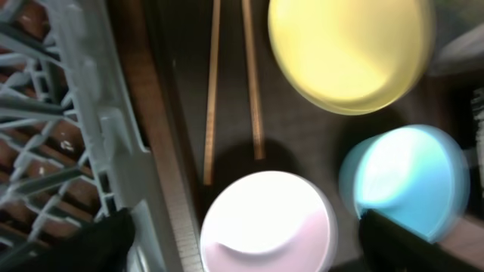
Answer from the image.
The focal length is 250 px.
The approach depth from the fingertips to the light blue bowl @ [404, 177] is about 167 millimetres.
Measured sideways from the fingers, the position of the light blue bowl is 190 millimetres right.
